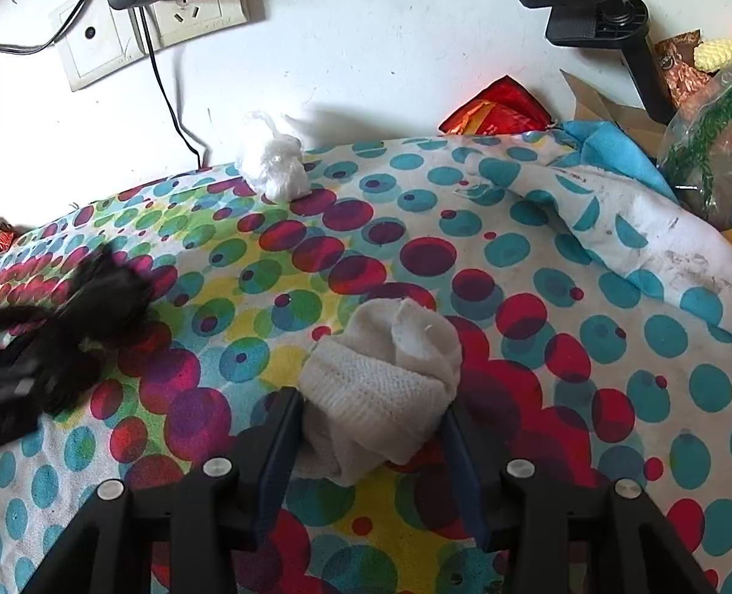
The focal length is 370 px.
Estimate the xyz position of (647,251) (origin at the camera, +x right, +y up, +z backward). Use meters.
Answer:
(0.144, 0.023, -0.150)

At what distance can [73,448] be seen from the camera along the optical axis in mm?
130

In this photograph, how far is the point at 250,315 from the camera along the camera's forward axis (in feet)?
0.571

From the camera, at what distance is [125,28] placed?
0.180 m

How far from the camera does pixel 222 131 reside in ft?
0.884

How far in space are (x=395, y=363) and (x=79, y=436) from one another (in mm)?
161

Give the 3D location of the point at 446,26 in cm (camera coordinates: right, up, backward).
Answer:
(5.9, 19.8, -21.6)

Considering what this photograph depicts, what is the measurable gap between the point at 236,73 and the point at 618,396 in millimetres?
311

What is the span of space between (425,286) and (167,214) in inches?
8.05

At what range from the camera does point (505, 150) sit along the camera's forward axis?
0.254 meters

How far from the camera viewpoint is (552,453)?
11.2cm

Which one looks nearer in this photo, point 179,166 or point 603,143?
point 603,143

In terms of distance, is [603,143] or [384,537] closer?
[384,537]

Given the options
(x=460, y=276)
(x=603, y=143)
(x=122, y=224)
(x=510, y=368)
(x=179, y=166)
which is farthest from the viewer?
(x=179, y=166)

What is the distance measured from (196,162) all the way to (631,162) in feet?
1.123

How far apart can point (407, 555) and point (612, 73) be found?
369mm

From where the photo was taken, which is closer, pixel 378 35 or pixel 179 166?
pixel 378 35

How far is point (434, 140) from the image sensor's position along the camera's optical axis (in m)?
0.270

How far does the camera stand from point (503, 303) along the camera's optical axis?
0.160 m

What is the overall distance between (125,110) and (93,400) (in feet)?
0.781

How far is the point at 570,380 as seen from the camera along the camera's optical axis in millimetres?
129

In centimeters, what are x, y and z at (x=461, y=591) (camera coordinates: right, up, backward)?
(3.0, -9.2, -8.6)

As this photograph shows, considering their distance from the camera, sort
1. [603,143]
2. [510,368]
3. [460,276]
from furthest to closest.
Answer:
[603,143] → [460,276] → [510,368]
